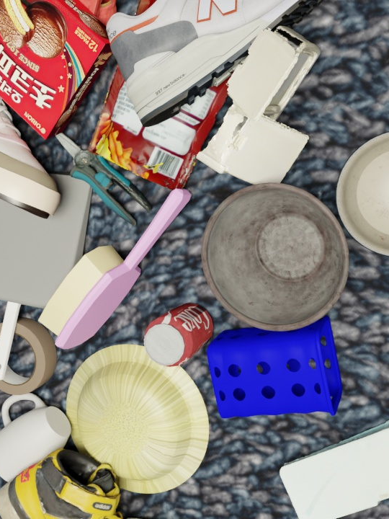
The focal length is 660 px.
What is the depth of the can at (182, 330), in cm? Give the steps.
Edges: (148, 356), (209, 313)
Actual size across the view ≈ 7.9 cm
Size in pixels = √((209 − 148)² + (356 − 313)²) = 75 px
Depth = focal length × actual size / size in pixels = 660 × 7.9 / 75 = 69.5 cm
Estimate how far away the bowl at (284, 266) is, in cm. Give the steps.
Edges: (275, 183), (275, 331)
Actual size across the view ≈ 14.9 cm
Size in pixels = 331 − 183 = 148 px
Depth = focal length × actual size / size in pixels = 660 × 14.9 / 148 = 66.4 cm
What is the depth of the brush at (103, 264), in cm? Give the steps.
Edges: (184, 189), (57, 347)
Actual size across the view ≈ 22.5 cm
Size in pixels = √((184 − 57)² + (347 − 189)²) = 203 px
Depth = focal length × actual size / size in pixels = 660 × 22.5 / 203 = 73.2 cm
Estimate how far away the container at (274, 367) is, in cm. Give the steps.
Edges: (209, 366), (339, 367)
Actual size across the view ≈ 13.4 cm
Size in pixels = √((339 − 209)² + (367 − 366)²) = 130 px
Depth = focal length × actual size / size in pixels = 660 × 13.4 / 130 = 68.0 cm
